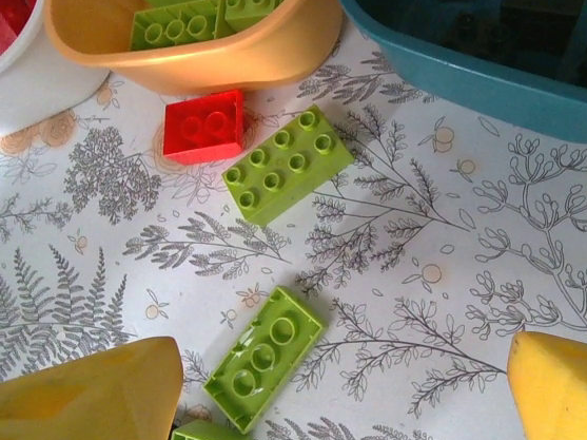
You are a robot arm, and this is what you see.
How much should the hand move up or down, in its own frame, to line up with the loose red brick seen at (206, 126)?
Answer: 1.2 cm up
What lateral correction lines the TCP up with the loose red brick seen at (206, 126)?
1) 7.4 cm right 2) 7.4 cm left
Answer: 2
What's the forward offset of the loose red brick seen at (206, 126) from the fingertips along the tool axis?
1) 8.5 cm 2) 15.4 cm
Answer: 2
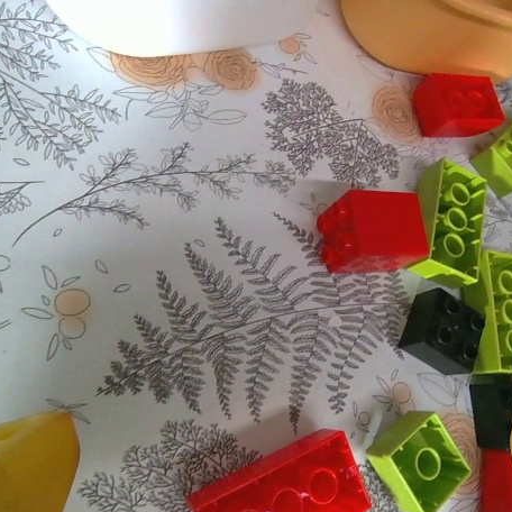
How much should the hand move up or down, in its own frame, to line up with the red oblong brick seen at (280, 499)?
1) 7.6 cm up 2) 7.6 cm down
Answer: 2
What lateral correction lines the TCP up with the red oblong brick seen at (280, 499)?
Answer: 0.4 cm left
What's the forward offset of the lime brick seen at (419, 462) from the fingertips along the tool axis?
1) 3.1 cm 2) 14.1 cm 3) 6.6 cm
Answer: 3
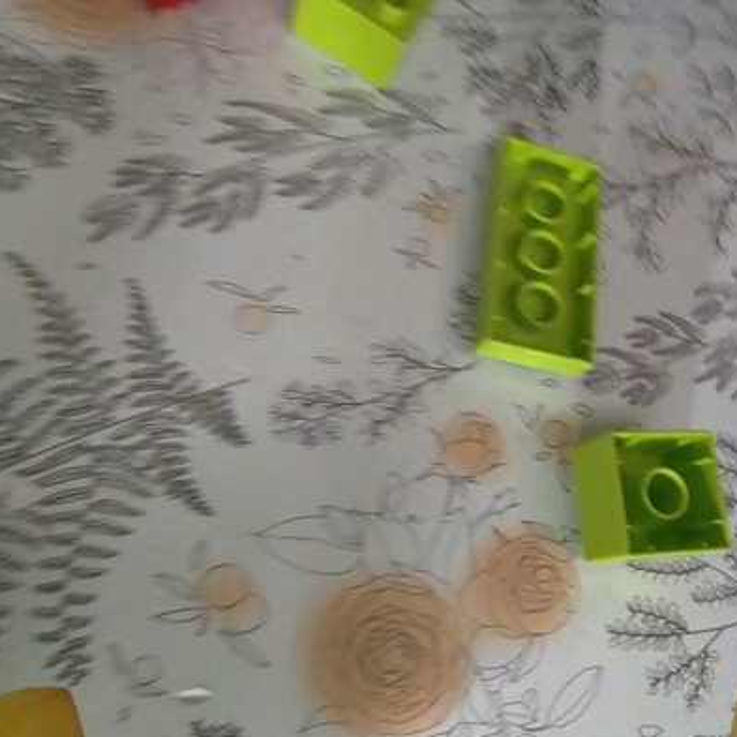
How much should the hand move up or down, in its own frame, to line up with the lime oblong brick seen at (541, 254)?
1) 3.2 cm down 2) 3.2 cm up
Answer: 2
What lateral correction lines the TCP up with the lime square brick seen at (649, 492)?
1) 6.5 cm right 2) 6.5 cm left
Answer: 1
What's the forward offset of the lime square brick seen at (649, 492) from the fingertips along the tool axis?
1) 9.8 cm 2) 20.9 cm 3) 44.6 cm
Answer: 1
